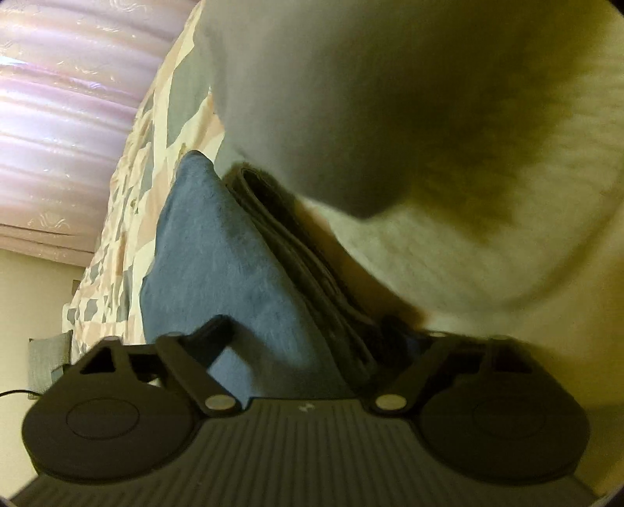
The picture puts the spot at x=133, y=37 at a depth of 1.091 m.
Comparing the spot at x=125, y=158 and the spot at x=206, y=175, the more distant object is the spot at x=125, y=158.
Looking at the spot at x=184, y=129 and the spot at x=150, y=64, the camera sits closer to the spot at x=184, y=129.
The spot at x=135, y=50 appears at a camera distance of 1.157 m.
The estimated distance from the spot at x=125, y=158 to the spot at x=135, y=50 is 0.858 m.
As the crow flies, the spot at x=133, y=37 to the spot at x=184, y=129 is 1.514 m.
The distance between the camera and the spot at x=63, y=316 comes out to 1.452 m.
